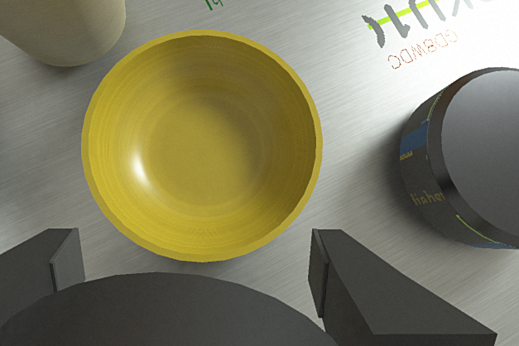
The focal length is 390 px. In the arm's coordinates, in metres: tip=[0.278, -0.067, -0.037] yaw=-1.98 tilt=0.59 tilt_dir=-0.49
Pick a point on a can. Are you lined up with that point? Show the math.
Can: at (501, 160)
Spot straight below the gripper: (200, 251)
Offset right in the picture ≈ 0.130 m
Offset up in the picture ≈ 0.038 m
Picture right, in the arm's axes = (cos(yaw), sin(yaw)) = (cos(-1.98), sin(-1.98)) = (-0.398, -0.917)
Picture up, in the arm's axes = (-sin(yaw), cos(yaw)) = (0.917, -0.398)
Move = offset right × picture right + offset up × picture up = 0.130 × (-0.398, -0.917) + 0.038 × (0.917, -0.398) = (-0.017, -0.134) m
New position = tip + move = (0.278, -0.067) + (-0.017, -0.134) = (0.261, -0.201) m
Distance to move = √((-0.017)² + (-0.134)²) = 0.135 m
Lined up (within 0.02 m)? 0.135 ≥ 0.02, so no
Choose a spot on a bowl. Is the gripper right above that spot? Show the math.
Bowl: at (201, 146)
Spot straight below the gripper: (200, 251)
Offset right in the picture ≈ -0.002 m
Offset up in the picture ≈ 0.049 m
Picture right, in the arm's axes = (cos(yaw), sin(yaw)) = (cos(-1.98), sin(-1.98)) = (-0.398, -0.917)
Picture up, in the arm's axes = (-sin(yaw), cos(yaw)) = (0.917, -0.398)
Move = offset right × picture right + offset up × picture up = -0.002 × (-0.398, -0.917) + 0.049 × (0.917, -0.398) = (0.046, -0.018) m
New position = tip + move = (0.278, -0.067) + (0.046, -0.018) = (0.324, -0.085) m
Distance to move = √(0.046² + (-0.018)²) = 0.049 m
Lined up (within 0.02 m)? 0.049 ≥ 0.02, so no
